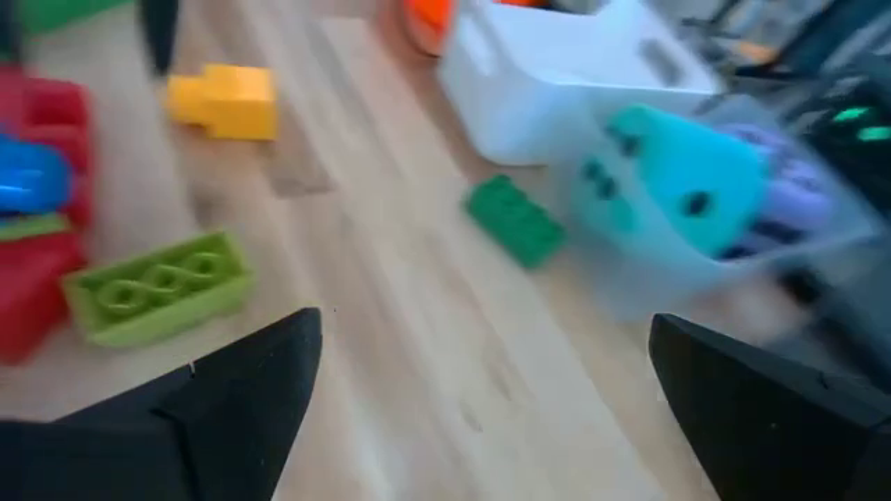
Alignment to the yellow brick at column 223, row 102, two components please: lateral and vertical. Use a full sentence.
=> Move 13.7 cm left and 4.5 cm up to align with the yellow brick at column 223, row 102.
what's the forward distance to the yellow brick at column 223, row 102 from the fingertips along the approach axis
Tell me briefly.
=> About 17.3 cm.
